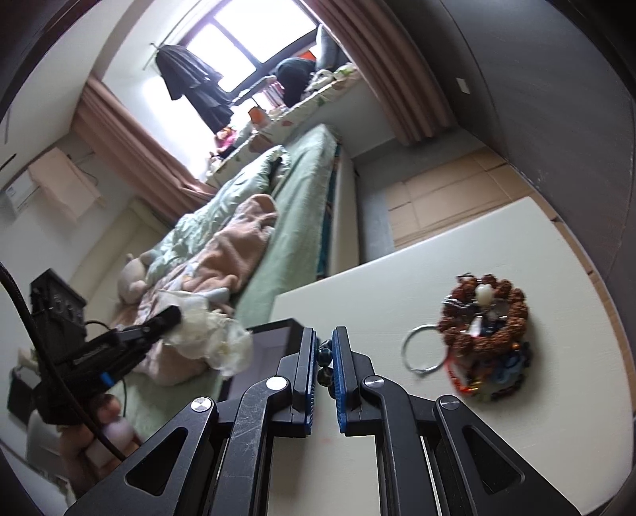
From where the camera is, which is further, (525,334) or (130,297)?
(130,297)

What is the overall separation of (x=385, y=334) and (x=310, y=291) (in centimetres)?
16.1

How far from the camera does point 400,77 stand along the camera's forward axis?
1.031 meters

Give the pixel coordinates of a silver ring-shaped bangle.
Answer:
(423, 349)

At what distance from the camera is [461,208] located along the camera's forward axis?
877mm

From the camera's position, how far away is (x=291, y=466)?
209 mm

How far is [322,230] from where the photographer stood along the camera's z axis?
29.70 inches

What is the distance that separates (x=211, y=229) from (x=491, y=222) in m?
0.950

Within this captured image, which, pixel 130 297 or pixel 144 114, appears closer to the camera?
pixel 130 297

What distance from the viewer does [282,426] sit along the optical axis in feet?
0.208

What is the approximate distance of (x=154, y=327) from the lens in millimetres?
171

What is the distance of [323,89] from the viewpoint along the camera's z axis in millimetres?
1290

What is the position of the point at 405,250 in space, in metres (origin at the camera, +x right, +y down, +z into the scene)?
(0.114, -0.032, 0.321)

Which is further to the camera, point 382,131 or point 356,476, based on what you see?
point 382,131

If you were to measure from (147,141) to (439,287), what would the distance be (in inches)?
91.29

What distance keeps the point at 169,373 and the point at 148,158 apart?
197.5 cm

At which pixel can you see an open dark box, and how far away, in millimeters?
(274,337), 322 millimeters

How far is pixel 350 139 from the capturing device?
60.25 inches

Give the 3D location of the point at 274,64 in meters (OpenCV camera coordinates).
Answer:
(-0.478, -2.126, 1.786)
